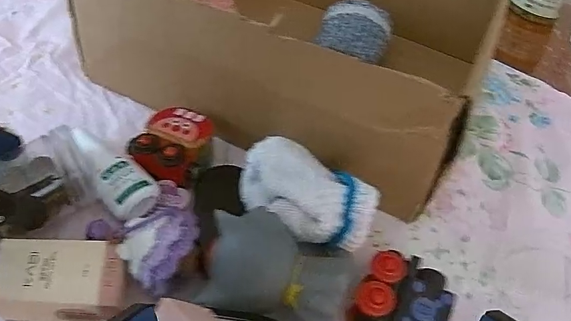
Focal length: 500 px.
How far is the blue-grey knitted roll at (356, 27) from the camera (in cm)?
42.3
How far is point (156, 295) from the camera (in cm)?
25.1
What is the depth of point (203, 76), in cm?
30.2
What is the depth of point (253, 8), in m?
0.463
